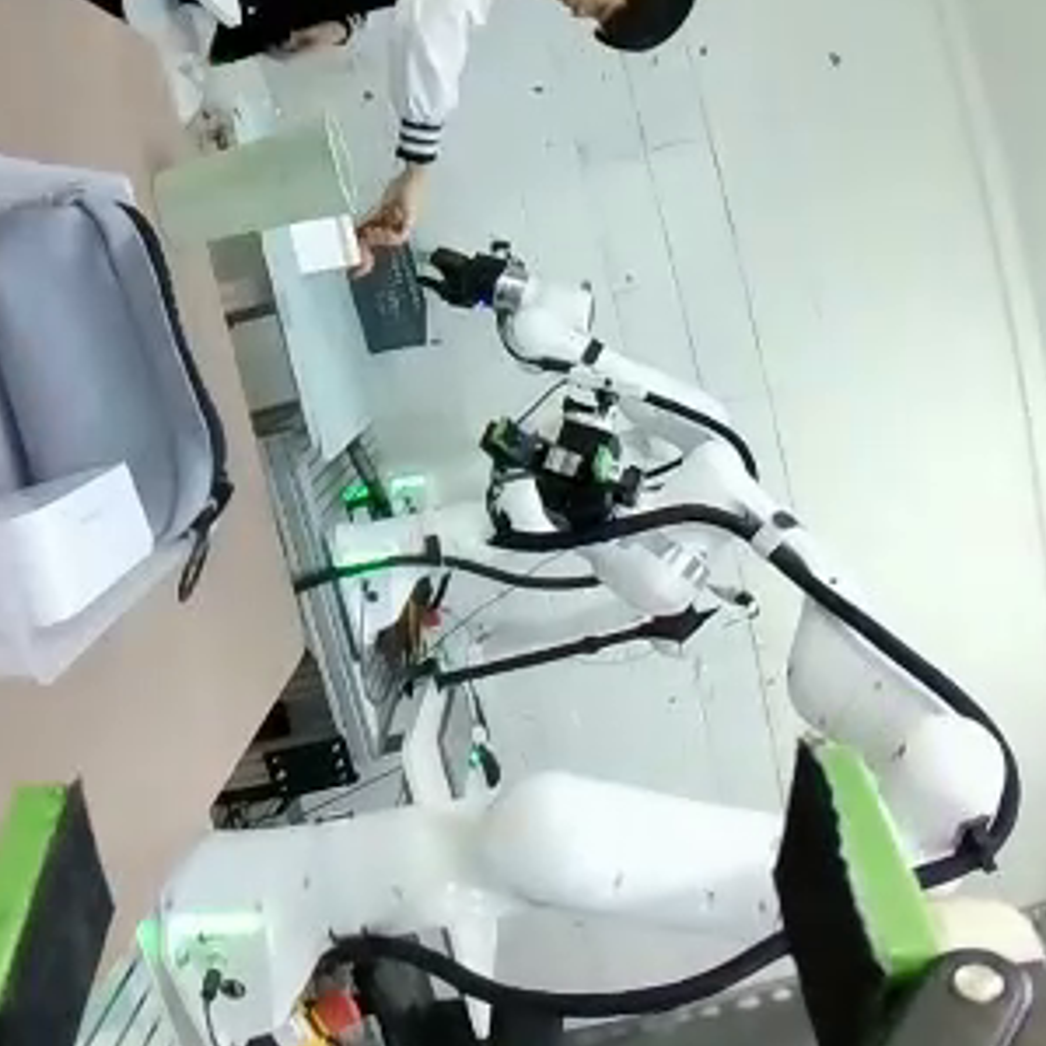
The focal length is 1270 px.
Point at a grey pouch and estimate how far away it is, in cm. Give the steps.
Location: (71, 274)
Endpoints: (42, 203), (154, 539)
Size in the image = √((154 - 42)² + (539 - 203)²) = 354 px
Real size ≈ 18.4 cm
Depth = focal length · real size / size in the image = 1270 · 18.4 / 354 = 66.0 cm
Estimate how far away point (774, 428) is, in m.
3.284
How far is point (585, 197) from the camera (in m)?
3.326
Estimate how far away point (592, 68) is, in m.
3.276
